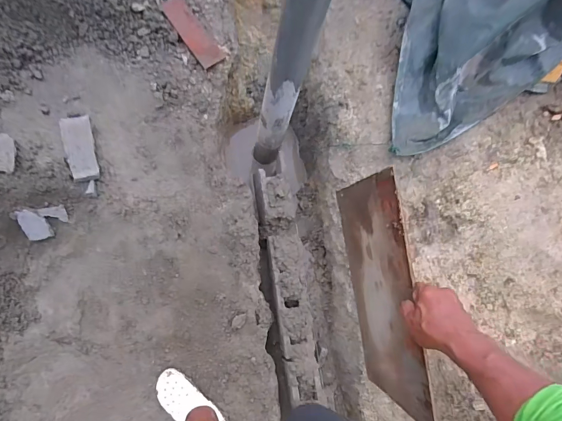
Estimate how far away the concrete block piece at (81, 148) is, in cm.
109.5
